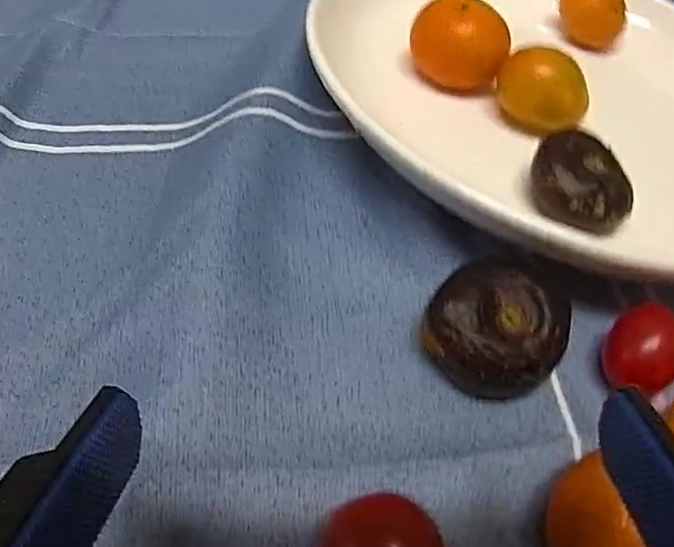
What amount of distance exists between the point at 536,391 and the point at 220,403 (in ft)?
0.315

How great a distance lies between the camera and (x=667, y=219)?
222mm

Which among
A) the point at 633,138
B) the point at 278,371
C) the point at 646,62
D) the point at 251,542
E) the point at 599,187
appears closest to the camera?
the point at 251,542

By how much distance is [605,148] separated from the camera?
20.7 cm

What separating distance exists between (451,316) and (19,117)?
201 millimetres

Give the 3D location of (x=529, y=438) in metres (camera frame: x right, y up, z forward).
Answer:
(0.057, -0.050, 0.168)

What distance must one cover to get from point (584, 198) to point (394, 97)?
0.097m

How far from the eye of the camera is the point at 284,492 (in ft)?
0.500

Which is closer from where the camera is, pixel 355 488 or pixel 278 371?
pixel 355 488

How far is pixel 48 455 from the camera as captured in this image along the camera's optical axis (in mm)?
86

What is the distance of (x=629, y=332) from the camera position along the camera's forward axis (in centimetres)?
16.9

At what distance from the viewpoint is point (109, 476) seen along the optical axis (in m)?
0.100

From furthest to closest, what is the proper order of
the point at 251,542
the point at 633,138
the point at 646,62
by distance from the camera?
the point at 646,62
the point at 633,138
the point at 251,542

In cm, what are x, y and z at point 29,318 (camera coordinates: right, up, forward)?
(-9.9, -1.6, 17.5)

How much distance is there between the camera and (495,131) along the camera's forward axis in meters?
0.244

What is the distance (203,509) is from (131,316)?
0.212 feet

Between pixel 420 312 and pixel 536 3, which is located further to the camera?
pixel 536 3

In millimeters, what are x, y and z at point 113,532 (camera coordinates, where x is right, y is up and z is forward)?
(-59, -69, 140)

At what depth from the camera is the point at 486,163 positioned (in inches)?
9.06

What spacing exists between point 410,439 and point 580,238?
7.6 centimetres

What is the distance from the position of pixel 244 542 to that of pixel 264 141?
143 millimetres

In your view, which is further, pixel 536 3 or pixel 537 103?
pixel 536 3

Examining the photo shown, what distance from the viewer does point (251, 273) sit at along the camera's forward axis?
0.631 ft
